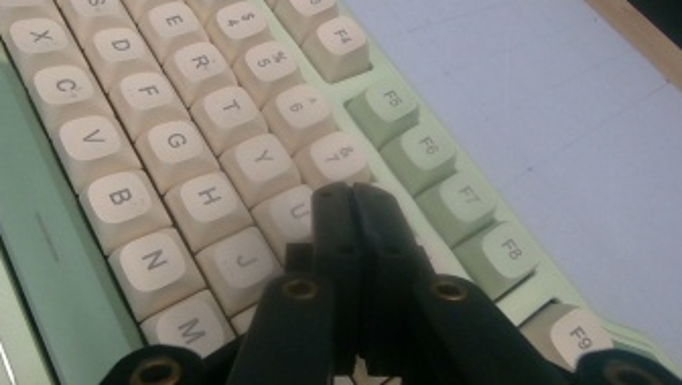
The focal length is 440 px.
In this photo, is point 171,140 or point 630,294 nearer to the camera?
point 171,140

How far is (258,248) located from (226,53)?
0.067 meters

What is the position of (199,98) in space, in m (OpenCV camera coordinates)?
(-0.041, -0.028, 0.128)

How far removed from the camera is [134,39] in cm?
13.0

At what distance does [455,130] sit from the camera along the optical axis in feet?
0.655

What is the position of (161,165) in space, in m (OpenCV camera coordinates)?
(-0.047, -0.007, 0.113)

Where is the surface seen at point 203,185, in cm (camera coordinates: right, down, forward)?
(-3.6, -0.2, 11.3)

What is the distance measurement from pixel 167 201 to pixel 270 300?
2.21 inches

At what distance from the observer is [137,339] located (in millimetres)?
94

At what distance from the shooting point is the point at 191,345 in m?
0.093

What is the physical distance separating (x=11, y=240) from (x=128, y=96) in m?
0.048

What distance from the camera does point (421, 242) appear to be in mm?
125

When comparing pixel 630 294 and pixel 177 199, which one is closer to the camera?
pixel 177 199

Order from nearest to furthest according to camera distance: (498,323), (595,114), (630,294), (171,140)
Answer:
(498,323), (171,140), (630,294), (595,114)

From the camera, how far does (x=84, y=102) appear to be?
115mm

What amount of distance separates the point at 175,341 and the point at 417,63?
6.71 inches

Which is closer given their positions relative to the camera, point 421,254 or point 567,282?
point 421,254

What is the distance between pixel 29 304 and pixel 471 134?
0.175 metres

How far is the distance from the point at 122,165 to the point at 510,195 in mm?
150

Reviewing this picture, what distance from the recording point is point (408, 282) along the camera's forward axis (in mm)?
77

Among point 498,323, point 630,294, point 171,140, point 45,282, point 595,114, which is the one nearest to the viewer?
point 498,323

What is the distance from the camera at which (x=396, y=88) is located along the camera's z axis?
142 mm

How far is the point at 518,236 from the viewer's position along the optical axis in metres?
0.127
